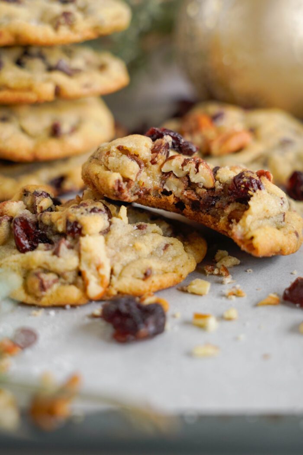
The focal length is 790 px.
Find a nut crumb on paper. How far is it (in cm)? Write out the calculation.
Position in the image: (54, 403)
Edges: (35, 424), (79, 375)
Span in the image = sqrt((79 - 35)^2 + (424 - 375)^2) = 66 px
Physical span: about 1.5 cm
Distance = focal length * physical span / span in the image = 790 * 1.5 / 66 = 18.0 cm
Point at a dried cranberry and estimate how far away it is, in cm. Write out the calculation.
Position in the image: (134, 319)
Edges: (102, 314), (165, 324)
Span in the image = sqrt((165 - 102)^2 + (324 - 314)^2) = 64 px
Physical span: about 1.6 cm
Distance = focal length * physical span / span in the image = 790 * 1.6 / 64 = 19.8 cm
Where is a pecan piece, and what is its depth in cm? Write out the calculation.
Position in the image: (190, 170)
Edges: (166, 160), (214, 179)
Span in the image = sqrt((214 - 166)^2 + (179 - 160)^2) = 52 px
Physical span: about 1.5 cm
Distance = focal length * physical span / span in the image = 790 * 1.5 / 52 = 22.8 cm
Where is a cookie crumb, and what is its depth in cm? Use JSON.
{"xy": [205, 351], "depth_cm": 19.4}
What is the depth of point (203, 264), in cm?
23.9
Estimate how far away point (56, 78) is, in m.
0.291
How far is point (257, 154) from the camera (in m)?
0.306
